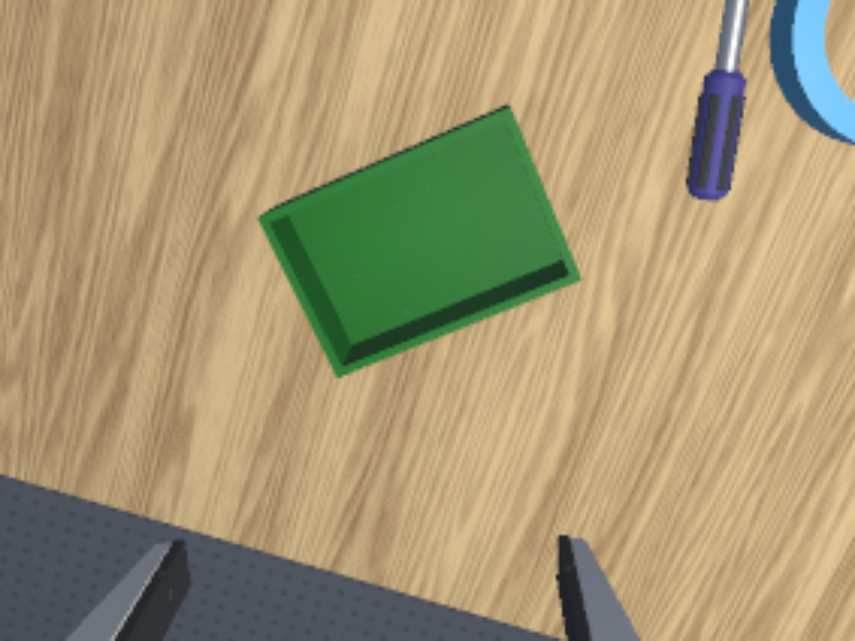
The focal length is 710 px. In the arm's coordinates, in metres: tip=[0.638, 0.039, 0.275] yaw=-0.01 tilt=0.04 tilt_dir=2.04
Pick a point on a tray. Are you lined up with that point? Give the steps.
Tray: pixel (421, 243)
Spot straight below the gripper: (442, 248)
Offset right in the picture ~ -0.010 m
Offset up in the picture ~ 0.002 m
Picture right, in the arm's axes = (cos(yaw), sin(yaw)) = (cos(-0.01), sin(-0.01)) = (1.000, -0.010)
Picture up, in the arm's axes = (-sin(yaw), cos(yaw)) = (0.010, 1.000)
Move = offset right * picture right + offset up * picture up = -0.010 * (1.000, -0.010) + 0.002 * (0.010, 1.000) = (-0.010, 0.002) m
Goal = tip + move = (0.638, 0.039) + (-0.010, 0.002) = (0.628, 0.041) m
Length of the move = sqrt((-0.010)**2 + 0.002**2) = 0.010 m
Lined up (within 0.02 m)? 0.010 < 0.02, so yes
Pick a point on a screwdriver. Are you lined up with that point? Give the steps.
Screwdriver: pixel (723, 80)
Spot straight below the gripper: (442, 248)
Offset right in the picture ~ 0.120 m
Offset up in the picture ~ 0.074 m
Picture right, in the arm's axes = (cos(yaw), sin(yaw)) = (cos(-0.01), sin(-0.01)) = (1.000, -0.010)
Picture up, in the arm's axes = (-sin(yaw), cos(yaw)) = (0.010, 1.000)
Move = offset right * picture right + offset up * picture up = 0.120 * (1.000, -0.010) + 0.074 * (0.010, 1.000) = (0.121, 0.073) m
Goal = tip + move = (0.638, 0.039) + (0.121, 0.073) = (0.759, 0.112) m
Length of the move = sqrt(0.121**2 + 0.073**2) = 0.141 m
Lined up (within 0.02 m)? 0.141 >= 0.02, so no
